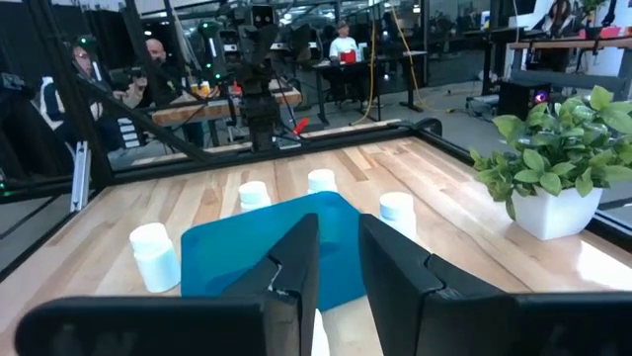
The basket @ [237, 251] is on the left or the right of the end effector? Left.
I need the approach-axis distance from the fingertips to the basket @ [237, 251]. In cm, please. Approximately 23.0 cm.
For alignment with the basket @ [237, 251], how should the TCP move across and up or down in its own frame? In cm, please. Left: 10.2 cm, then down: 16.1 cm.
